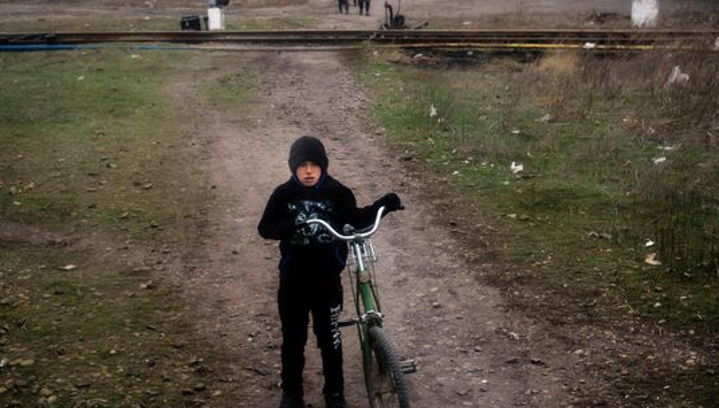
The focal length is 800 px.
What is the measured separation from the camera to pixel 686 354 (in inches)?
233

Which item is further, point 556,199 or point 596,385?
point 556,199

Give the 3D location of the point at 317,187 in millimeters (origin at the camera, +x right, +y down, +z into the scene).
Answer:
(-266, -106, 5053)

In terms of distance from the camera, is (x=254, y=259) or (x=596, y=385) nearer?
(x=596, y=385)

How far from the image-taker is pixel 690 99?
12892 millimetres

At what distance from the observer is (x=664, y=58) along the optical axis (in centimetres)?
1564

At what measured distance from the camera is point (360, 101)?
1456 centimetres

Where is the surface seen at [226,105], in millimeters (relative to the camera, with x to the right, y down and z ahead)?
(-2395, -1770, 14393)

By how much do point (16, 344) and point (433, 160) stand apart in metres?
6.31

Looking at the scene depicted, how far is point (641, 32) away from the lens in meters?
18.4

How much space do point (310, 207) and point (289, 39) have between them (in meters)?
16.0

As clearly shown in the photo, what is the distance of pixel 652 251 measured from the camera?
7684mm

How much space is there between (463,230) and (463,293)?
5.16 feet

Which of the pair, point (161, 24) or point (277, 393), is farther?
point (161, 24)

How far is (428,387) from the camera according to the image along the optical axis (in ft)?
18.7

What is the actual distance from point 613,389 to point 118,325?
3.87 m

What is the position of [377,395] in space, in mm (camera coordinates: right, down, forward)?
(112, 1182, 4991)

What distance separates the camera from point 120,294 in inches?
284

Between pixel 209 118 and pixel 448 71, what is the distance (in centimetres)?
547

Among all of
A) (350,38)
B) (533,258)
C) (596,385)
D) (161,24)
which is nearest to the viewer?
(596,385)

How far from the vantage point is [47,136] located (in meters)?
12.4

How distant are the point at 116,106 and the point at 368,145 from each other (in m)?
5.06

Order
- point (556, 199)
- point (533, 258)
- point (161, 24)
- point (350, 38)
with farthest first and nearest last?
1. point (161, 24)
2. point (350, 38)
3. point (556, 199)
4. point (533, 258)
